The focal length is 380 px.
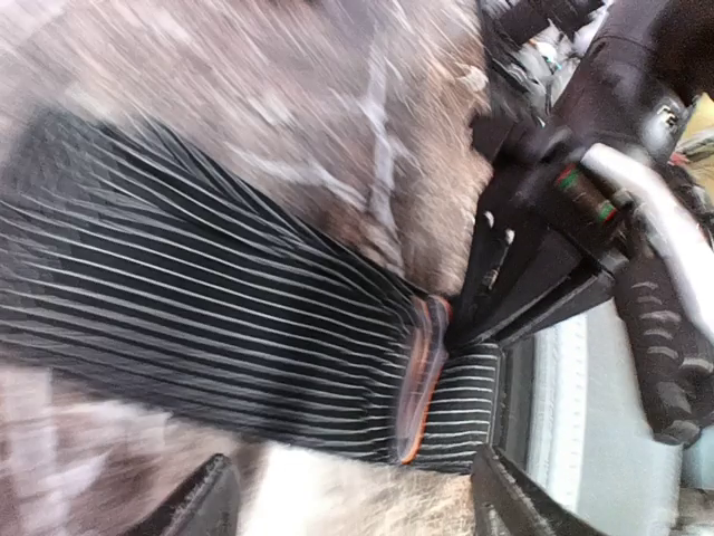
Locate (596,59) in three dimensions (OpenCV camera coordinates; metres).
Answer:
(0.109, -0.092, 0.126)

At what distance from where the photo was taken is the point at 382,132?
225 mm

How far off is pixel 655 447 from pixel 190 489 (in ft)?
1.829

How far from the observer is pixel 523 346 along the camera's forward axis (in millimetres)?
241

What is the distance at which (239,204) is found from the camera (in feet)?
0.536

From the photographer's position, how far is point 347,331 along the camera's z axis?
0.572 feet

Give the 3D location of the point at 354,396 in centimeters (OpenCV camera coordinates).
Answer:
(0.3, 5.7, 16.6)

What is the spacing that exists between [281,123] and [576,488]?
337mm

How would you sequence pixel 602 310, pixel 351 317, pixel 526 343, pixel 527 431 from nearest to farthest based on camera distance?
pixel 351 317 → pixel 527 431 → pixel 526 343 → pixel 602 310

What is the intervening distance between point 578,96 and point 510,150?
46mm

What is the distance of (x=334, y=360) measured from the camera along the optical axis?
16.7cm

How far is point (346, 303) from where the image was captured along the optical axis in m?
0.178

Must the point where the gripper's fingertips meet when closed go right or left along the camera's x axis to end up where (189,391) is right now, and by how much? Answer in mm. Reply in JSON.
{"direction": "left", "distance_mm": 63}

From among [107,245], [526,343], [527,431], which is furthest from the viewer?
[526,343]

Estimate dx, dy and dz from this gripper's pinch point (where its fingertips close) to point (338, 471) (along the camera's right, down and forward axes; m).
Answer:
(-0.006, 0.035, 0.061)

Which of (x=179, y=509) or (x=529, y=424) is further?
(x=529, y=424)

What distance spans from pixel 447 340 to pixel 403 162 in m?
0.111

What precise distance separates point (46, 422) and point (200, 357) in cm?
6.7

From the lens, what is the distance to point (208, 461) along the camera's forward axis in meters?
0.083

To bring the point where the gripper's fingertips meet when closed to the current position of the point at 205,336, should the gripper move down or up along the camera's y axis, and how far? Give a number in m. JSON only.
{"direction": "up", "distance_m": 0.028}

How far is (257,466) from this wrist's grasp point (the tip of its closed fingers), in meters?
0.064

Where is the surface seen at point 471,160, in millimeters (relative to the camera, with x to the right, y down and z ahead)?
(92, -81, 266)

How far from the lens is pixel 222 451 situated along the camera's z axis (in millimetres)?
132

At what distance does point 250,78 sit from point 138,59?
0.202ft

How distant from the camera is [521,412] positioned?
0.224m

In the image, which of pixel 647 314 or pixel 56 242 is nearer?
pixel 647 314

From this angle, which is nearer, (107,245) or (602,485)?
(107,245)
